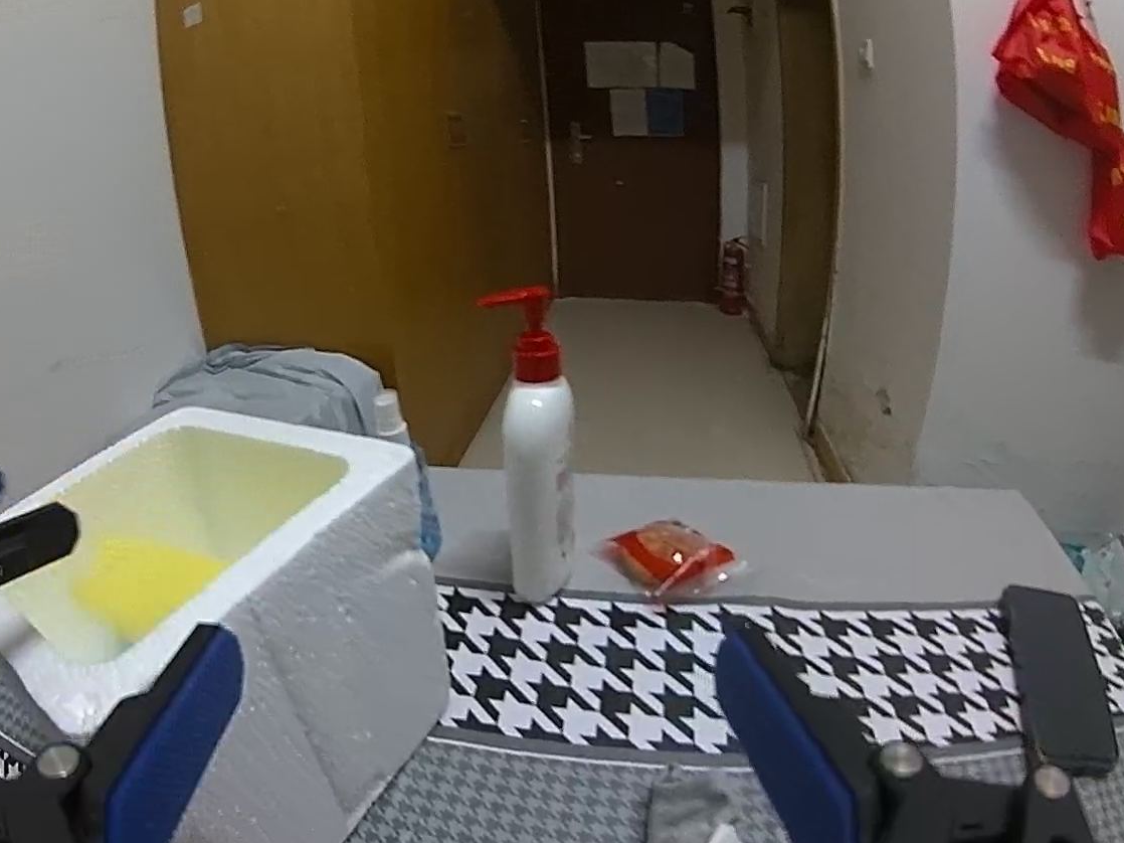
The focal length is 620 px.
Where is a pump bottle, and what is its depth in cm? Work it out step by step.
Location: (538, 459)
Opposite edges: (502, 448), (574, 440)
Size in the image = √((574 - 502)² + (448 - 440)²) = 72 px
Actual size ≈ 4.3 cm
Distance = focal length · actual size / size in the image = 620 · 4.3 / 72 = 37.0 cm
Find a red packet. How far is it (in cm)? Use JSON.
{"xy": [671, 553], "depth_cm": 39.5}
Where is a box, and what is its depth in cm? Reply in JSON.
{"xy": [326, 679], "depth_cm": 22.2}
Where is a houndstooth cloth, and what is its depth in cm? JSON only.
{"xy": [576, 679], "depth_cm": 34.1}
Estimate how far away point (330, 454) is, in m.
0.268
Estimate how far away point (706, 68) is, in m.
2.912
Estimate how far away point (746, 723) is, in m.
0.093
